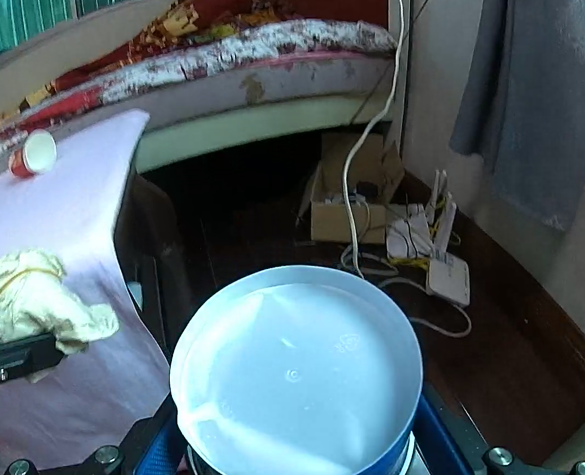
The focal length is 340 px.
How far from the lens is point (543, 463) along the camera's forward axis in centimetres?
36.8

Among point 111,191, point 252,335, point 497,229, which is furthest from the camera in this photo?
point 497,229

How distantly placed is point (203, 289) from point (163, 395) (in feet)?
1.553

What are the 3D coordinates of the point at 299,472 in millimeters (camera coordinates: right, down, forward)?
(1, 51, 60)

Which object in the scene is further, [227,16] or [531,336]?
[227,16]

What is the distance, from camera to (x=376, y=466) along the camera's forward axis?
62 millimetres

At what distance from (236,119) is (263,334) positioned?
80.1 centimetres

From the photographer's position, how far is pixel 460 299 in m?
0.677

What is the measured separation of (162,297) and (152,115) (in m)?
0.426

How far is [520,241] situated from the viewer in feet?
2.200

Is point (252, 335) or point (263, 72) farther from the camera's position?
point (263, 72)

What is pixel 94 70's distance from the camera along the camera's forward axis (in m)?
1.319

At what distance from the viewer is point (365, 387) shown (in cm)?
7.4

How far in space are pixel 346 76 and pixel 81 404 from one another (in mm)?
913

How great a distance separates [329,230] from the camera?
2.854 feet

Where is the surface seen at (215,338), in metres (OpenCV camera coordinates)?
(-0.022, 0.028, 0.089)

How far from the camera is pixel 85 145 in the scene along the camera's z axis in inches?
19.28

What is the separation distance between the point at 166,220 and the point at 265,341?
0.744m

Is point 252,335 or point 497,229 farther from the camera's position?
point 497,229

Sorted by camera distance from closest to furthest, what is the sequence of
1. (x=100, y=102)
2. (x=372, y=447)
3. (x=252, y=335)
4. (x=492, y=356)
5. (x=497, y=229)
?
1. (x=372, y=447)
2. (x=252, y=335)
3. (x=492, y=356)
4. (x=100, y=102)
5. (x=497, y=229)

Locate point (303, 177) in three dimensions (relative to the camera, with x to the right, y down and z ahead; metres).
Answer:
(0.039, -0.213, 1.166)

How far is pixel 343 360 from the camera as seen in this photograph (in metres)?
0.082

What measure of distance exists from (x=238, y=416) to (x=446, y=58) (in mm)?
944
